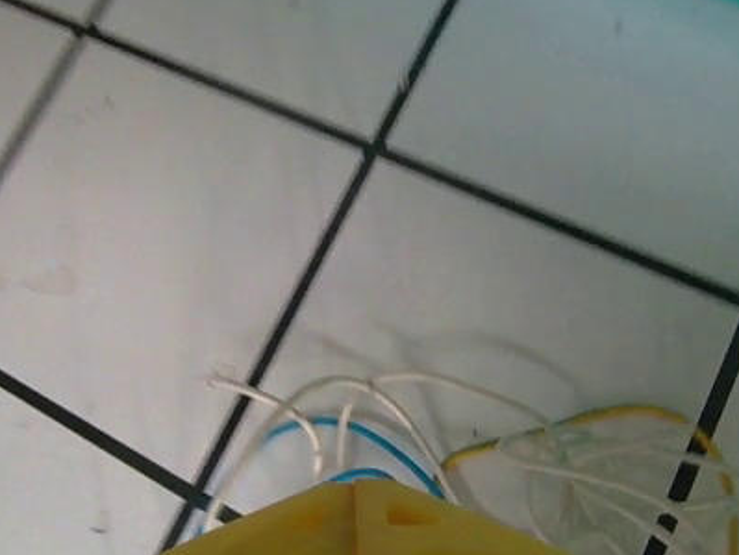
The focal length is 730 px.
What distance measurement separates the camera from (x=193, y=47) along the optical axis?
0.687 ft

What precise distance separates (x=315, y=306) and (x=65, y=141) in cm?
9.1

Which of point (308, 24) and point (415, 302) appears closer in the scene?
point (415, 302)

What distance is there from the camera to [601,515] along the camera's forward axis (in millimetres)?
168

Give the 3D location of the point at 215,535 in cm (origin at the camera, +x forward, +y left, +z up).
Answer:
(7.5, 1.6, -2.7)

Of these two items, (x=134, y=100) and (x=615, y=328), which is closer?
(x=615, y=328)

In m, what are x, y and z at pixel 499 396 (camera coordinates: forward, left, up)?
(0.176, -0.031, -0.028)

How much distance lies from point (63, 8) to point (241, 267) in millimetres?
105

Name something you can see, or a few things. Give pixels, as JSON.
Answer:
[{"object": "cables", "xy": [586, 476]}]

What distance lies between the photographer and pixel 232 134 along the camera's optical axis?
20.1 centimetres

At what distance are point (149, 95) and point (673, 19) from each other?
0.475 feet

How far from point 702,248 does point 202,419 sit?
0.424ft

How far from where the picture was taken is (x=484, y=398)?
176mm

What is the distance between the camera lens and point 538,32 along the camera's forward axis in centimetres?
19.5

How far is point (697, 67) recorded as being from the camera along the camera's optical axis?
7.37 inches

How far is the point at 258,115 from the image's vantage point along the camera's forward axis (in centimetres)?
20.1

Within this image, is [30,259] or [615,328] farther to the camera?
[30,259]

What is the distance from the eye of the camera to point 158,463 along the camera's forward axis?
18.4 cm
